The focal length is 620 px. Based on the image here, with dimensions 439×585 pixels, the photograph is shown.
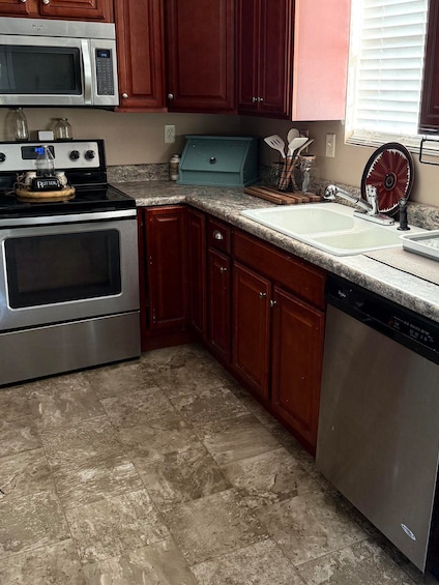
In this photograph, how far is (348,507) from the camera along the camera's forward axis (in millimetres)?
2234

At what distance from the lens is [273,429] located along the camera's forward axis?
2.73 meters

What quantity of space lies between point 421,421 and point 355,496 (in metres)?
0.50

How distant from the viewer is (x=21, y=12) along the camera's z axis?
2989mm

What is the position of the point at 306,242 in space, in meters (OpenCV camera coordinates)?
(0.32, -0.18, 2.26)

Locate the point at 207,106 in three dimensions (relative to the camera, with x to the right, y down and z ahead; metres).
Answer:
(-0.07, -1.02, 3.35)

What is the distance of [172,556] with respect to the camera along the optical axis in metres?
2.05

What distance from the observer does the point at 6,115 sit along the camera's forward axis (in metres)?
3.36

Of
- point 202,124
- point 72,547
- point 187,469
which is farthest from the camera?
point 202,124

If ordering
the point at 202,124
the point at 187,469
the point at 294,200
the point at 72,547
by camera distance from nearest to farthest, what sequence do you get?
the point at 72,547
the point at 187,469
the point at 294,200
the point at 202,124

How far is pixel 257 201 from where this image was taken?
3.06 metres

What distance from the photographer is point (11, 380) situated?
10.3ft

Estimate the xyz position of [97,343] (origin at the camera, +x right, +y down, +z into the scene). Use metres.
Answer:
(-0.62, 0.25, 3.27)

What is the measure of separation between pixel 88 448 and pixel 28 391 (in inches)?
24.8

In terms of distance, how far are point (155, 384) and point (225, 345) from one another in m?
0.39

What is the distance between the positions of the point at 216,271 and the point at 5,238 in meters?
0.99

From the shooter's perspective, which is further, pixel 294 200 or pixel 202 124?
pixel 202 124

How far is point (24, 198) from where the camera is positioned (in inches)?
122

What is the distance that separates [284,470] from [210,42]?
2180mm

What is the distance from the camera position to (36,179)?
313 cm

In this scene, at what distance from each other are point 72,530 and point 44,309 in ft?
3.99

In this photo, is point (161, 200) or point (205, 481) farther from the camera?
point (161, 200)

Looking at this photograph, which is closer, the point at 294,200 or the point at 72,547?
the point at 72,547
